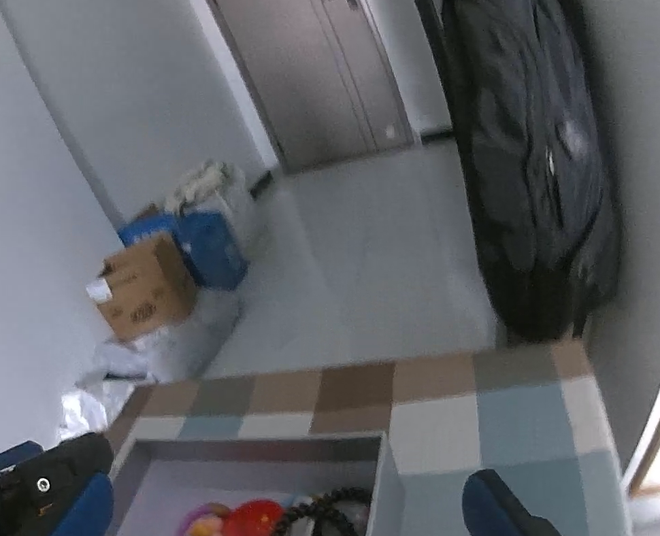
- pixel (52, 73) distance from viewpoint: 111 centimeters
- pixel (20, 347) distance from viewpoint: 88 centimeters
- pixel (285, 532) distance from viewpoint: 19 centimeters
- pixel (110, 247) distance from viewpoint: 127 centimeters
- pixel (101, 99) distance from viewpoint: 134 centimeters
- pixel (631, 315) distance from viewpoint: 38 centimeters
